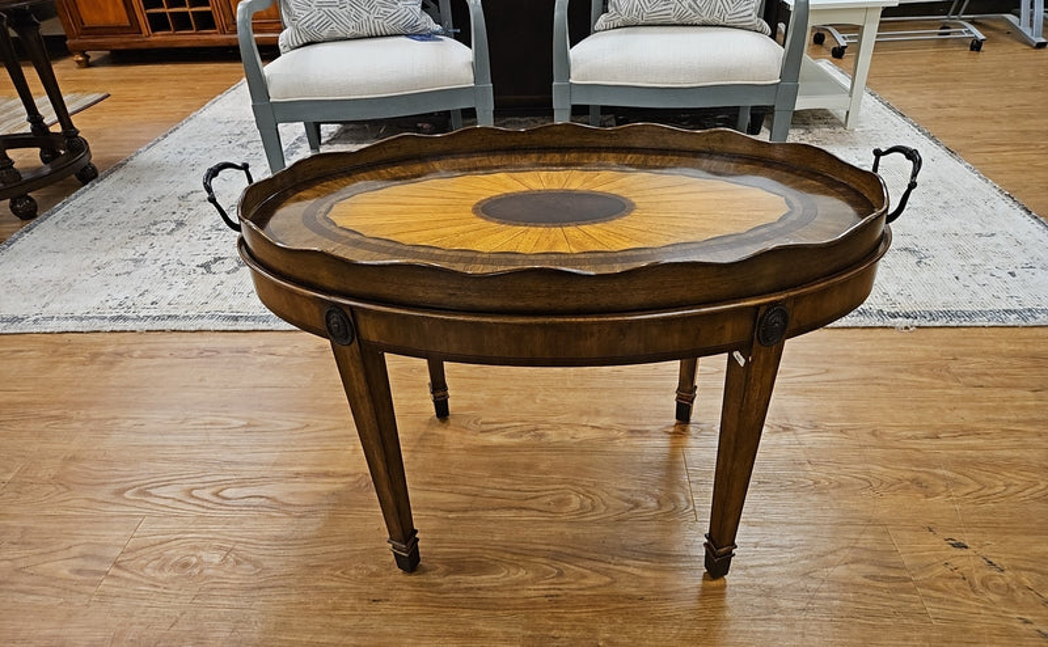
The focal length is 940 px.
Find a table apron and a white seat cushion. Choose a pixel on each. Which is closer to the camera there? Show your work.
Table apron: at (566, 330), depth ≈ 102.9 cm
White seat cushion: at (675, 58), depth ≈ 236.4 cm
Comparison: 102.9 < 236.4
Answer: table apron
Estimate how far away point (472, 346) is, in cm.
105.6
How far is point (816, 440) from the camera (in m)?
1.59
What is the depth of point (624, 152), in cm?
147.3
